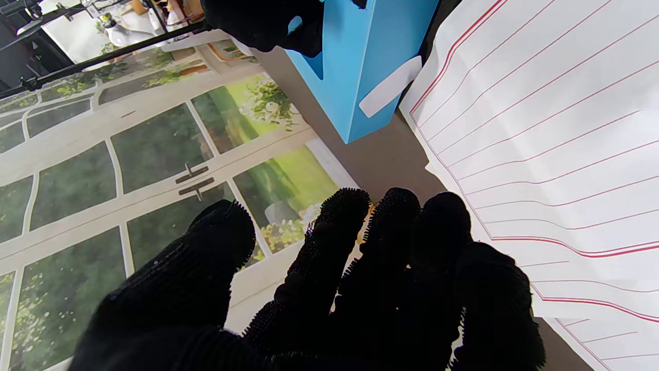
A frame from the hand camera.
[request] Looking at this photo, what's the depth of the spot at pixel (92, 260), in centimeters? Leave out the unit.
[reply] 45.5
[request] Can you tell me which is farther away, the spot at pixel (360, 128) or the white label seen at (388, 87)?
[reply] spot at pixel (360, 128)
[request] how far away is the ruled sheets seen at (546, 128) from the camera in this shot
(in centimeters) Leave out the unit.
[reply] 16.0
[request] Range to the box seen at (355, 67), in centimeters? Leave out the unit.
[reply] 21.5
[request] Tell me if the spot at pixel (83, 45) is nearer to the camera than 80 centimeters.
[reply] no
